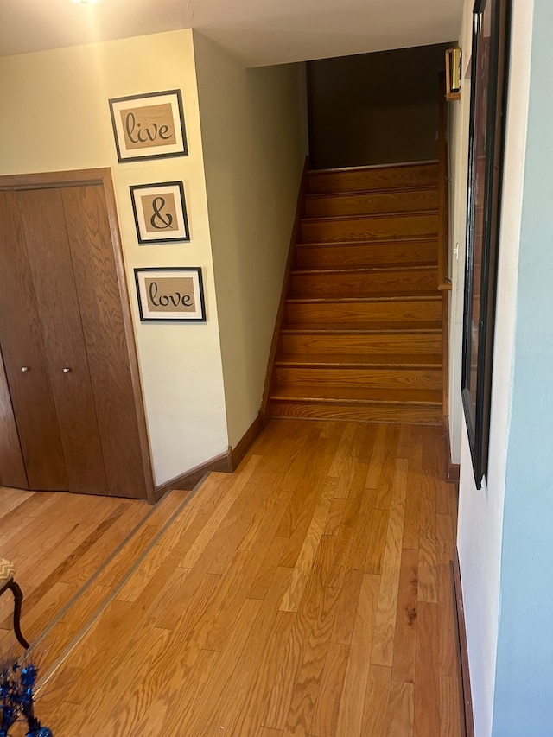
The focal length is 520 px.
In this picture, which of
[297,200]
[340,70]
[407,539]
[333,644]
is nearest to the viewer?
[333,644]

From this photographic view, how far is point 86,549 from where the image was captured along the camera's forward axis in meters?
2.78

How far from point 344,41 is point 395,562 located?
2538mm

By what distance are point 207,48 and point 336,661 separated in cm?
271

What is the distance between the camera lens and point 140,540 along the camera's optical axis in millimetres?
2611

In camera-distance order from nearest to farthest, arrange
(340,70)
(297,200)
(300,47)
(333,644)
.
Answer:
1. (333,644)
2. (300,47)
3. (297,200)
4. (340,70)

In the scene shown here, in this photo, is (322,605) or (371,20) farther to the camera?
(371,20)

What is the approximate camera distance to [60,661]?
173cm

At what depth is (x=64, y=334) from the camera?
3.07 meters

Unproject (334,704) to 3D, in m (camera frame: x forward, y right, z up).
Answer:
(1.51, 0.17, -0.98)

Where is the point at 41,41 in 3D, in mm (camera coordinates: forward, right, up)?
(2447, -1108, 1537)

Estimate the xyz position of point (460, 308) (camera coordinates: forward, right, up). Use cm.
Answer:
(240, 85, 28)

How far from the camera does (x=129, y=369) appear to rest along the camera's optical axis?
3.03 m

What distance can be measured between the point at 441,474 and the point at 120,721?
184 centimetres

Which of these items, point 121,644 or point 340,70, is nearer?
point 121,644

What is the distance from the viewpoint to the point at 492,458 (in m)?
1.10

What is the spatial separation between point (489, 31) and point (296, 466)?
2.27m

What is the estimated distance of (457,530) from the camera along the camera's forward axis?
2.10 metres

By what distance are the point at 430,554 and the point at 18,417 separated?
262cm

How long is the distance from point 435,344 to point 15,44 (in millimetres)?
2950

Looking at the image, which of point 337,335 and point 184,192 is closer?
point 184,192

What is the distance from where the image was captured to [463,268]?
216cm

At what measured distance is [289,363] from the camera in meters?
3.71
